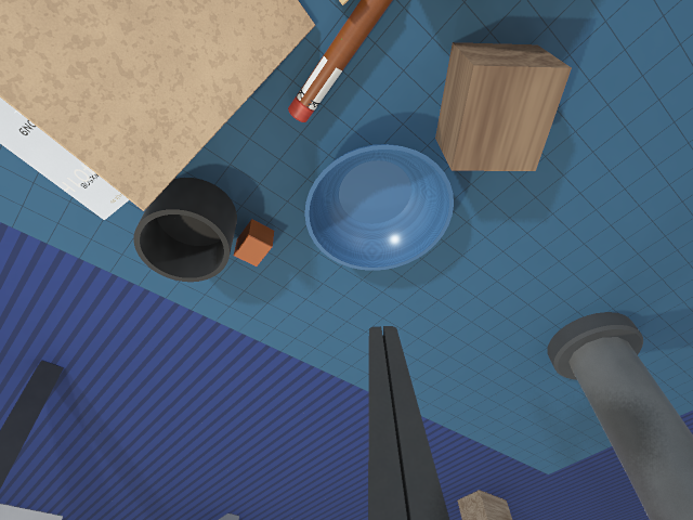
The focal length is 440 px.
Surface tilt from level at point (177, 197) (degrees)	90
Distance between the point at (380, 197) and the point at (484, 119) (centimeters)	10
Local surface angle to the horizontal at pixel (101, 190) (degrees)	0
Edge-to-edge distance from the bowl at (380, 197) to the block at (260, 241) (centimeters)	4
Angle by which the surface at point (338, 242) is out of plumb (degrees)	33
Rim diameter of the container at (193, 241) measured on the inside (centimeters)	6
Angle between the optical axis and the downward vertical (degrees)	40
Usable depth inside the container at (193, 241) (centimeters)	4
